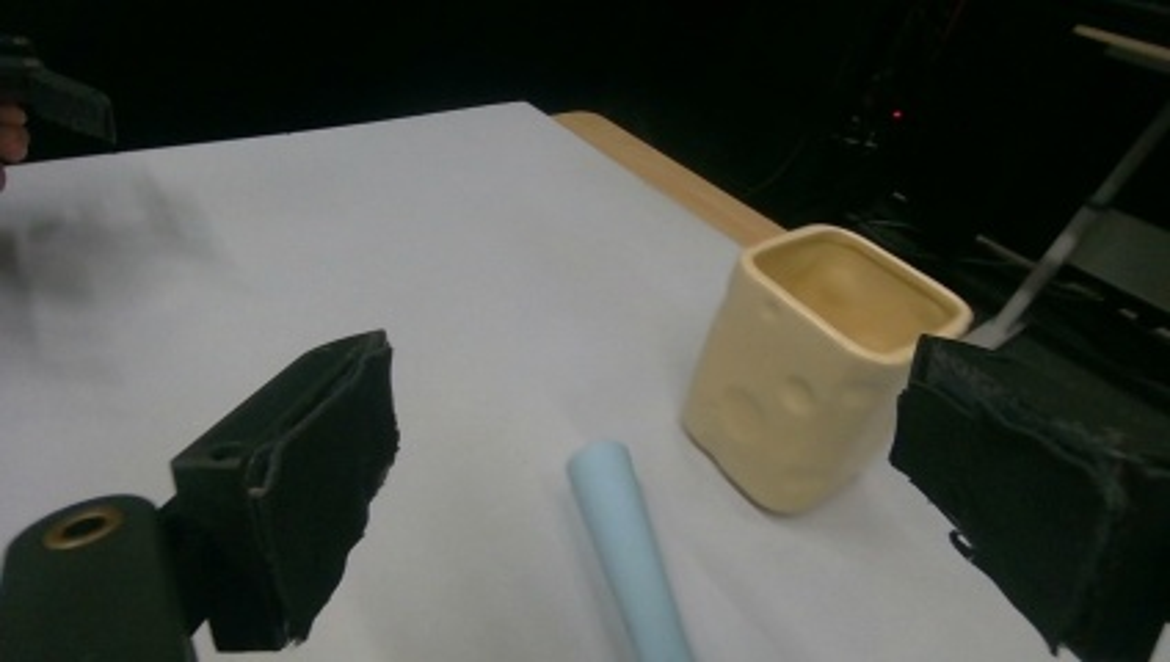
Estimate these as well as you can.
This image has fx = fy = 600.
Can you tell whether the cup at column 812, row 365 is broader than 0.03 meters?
yes
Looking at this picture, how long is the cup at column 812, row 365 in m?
Approximately 0.131 meters.
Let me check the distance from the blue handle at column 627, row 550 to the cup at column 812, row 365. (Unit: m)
Approximately 0.108 meters.
